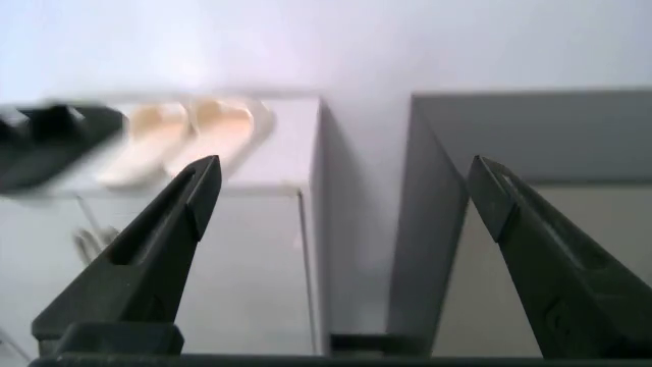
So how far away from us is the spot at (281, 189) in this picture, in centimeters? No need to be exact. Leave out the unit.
44
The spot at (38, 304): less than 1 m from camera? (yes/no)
yes
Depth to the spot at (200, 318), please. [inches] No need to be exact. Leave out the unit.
24
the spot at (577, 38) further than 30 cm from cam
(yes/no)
yes
